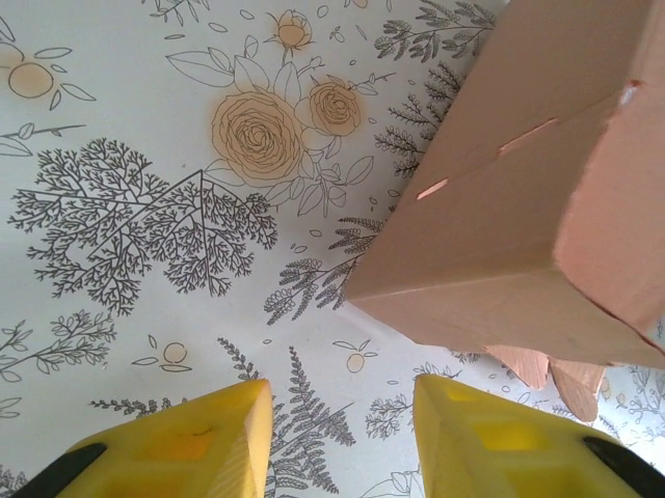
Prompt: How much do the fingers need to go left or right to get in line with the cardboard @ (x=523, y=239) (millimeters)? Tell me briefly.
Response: Lining my fingers up with the cardboard @ (x=523, y=239) takes a sideways move of 36 mm right.

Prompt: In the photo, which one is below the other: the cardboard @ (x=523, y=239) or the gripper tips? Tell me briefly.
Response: The gripper tips appear below the cardboard @ (x=523, y=239) in the photo.

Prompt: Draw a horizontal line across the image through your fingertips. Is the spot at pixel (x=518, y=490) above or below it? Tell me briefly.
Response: The spot at pixel (x=518, y=490) appears below the fingertips in the image.

